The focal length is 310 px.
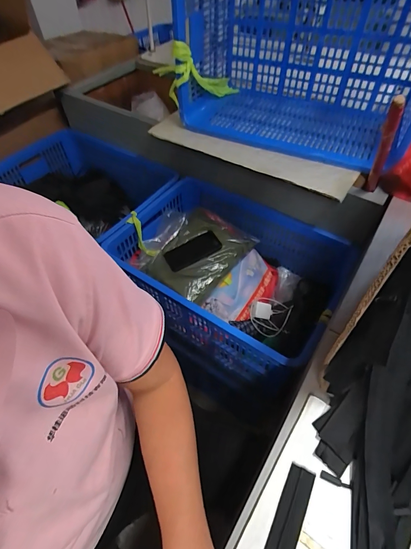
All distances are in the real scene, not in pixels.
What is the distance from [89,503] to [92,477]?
0.038m

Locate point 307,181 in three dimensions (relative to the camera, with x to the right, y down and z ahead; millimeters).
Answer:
(247, -225, 755)

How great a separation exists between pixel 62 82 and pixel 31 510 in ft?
4.046

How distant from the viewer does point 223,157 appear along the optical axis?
829mm

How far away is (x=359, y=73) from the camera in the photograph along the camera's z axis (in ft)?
2.850

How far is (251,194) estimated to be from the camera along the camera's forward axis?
0.963 m

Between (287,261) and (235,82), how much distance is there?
2.041 feet

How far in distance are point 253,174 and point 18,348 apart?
0.812 meters

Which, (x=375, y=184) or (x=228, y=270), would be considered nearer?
(x=375, y=184)

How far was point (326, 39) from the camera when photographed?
2.840 ft

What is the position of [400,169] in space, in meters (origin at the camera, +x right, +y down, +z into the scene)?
(0.452, -0.242, 0.720)

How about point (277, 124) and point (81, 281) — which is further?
point (277, 124)

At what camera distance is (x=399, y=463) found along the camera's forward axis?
14.58 inches

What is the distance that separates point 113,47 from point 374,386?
166.2cm

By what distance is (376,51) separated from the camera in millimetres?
827

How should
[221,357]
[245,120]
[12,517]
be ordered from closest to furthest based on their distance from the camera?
[12,517] < [221,357] < [245,120]

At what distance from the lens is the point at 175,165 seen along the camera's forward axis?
1045 mm

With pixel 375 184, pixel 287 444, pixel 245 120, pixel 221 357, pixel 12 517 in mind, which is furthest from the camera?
pixel 245 120

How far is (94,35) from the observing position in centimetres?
142.6

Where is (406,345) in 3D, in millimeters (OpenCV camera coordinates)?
(249, 88, 385)

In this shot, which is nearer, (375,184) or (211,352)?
(375,184)

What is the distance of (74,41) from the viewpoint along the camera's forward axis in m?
1.395

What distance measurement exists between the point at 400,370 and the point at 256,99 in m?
0.950
